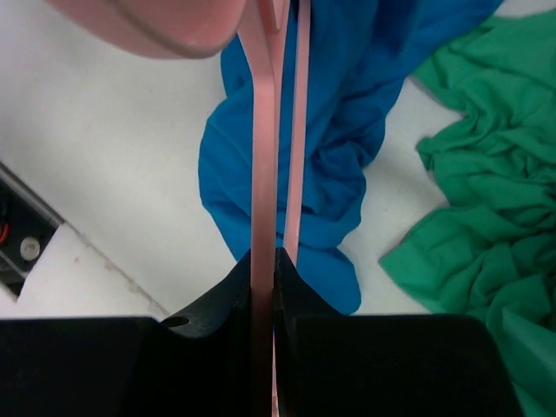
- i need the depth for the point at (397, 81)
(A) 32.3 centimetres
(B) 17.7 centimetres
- A
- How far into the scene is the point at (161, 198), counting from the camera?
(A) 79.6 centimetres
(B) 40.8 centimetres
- B
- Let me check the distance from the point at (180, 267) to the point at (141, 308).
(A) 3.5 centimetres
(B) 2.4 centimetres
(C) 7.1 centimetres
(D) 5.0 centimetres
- C
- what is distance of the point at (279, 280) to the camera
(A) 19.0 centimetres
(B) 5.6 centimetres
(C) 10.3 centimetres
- C
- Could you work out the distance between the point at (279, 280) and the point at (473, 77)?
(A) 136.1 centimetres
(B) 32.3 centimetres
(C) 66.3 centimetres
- B
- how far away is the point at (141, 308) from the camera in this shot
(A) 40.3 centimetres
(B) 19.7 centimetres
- A
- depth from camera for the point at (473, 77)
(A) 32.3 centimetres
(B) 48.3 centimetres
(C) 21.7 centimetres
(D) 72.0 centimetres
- A
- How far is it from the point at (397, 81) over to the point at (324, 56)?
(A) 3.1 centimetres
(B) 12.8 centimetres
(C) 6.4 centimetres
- B
